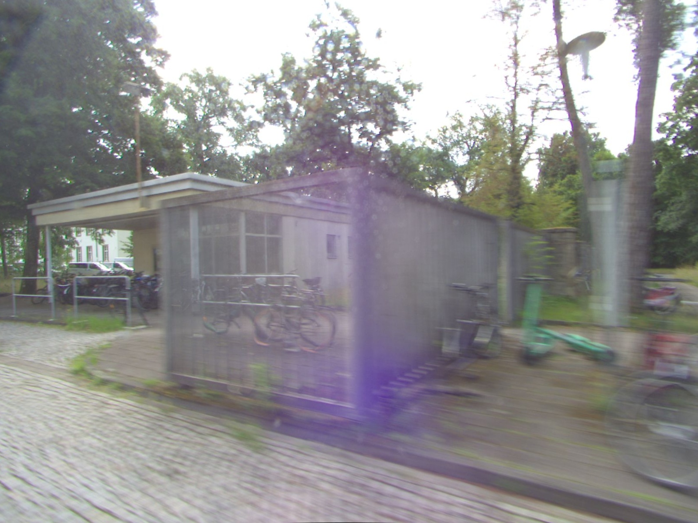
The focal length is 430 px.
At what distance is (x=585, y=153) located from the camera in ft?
19.9

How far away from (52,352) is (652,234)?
1160cm

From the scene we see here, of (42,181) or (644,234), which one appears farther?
(42,181)

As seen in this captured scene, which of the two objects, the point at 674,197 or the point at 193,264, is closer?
the point at 193,264

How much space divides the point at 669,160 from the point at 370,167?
47.2m

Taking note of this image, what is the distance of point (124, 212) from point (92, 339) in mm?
6641

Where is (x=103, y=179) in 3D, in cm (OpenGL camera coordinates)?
(-1171, 374, -2027)

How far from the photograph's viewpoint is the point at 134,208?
13460 mm

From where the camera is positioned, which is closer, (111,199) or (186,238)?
(186,238)

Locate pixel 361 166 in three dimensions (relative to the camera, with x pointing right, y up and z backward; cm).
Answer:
(11, 79, -372)

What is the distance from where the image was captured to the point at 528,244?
10.4 meters

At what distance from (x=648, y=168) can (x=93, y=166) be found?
2068cm

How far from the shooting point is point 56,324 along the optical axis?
10839mm

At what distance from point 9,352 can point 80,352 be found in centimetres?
156

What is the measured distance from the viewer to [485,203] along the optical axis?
28.1m

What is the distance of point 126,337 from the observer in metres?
8.28

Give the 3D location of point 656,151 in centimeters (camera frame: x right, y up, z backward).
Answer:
(625, 214, -888)

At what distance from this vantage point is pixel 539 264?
12132 millimetres

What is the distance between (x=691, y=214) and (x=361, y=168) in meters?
48.8

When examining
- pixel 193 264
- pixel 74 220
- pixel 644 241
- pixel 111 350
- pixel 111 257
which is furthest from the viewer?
pixel 111 257

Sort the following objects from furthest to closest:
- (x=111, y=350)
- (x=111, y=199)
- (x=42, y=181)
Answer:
1. (x=42, y=181)
2. (x=111, y=199)
3. (x=111, y=350)

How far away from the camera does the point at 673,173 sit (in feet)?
126

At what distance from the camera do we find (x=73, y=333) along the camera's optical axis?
9482 mm
